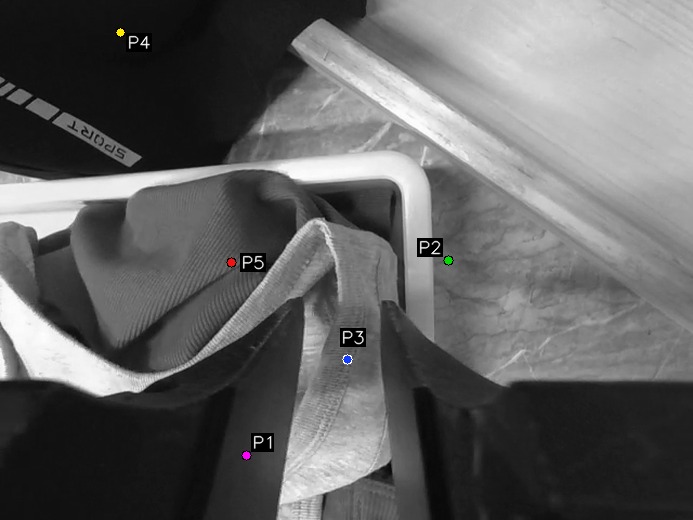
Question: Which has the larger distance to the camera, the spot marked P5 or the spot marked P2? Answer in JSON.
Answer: {"answer": "spot marked P2"}

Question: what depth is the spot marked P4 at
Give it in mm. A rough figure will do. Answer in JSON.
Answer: {"answer_mm": 175}

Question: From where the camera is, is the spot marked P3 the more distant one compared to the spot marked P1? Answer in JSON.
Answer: {"answer": true}

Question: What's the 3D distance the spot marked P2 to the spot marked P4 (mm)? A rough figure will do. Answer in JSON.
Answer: {"answer_mm": 188}

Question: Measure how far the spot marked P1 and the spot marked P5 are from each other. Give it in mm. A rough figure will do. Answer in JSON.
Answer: {"answer_mm": 98}

